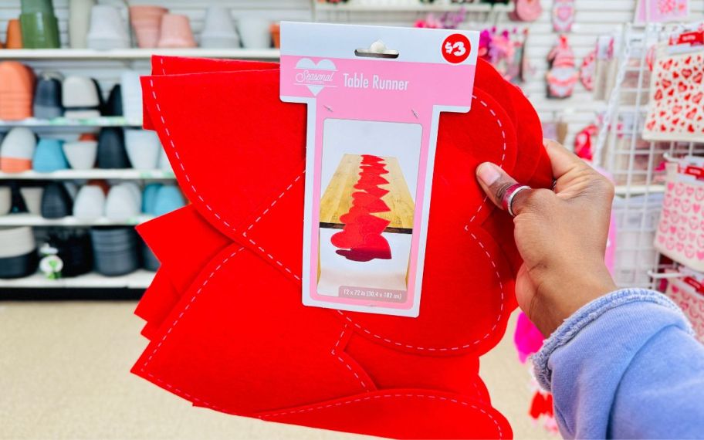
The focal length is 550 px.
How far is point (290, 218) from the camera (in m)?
0.413
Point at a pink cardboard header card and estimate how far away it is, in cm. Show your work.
Pixel: (370, 154)
Edges: (359, 309), (382, 27)
Span in pixels = sqrt((382 - 359)^2 + (309 - 27)^2) = 283 px
True span ≈ 20.0 cm
Depth = focal length * true span / span in pixels = 550 * 20.0 / 283 = 38.9 cm
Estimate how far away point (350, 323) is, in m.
0.430
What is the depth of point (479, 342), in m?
0.430
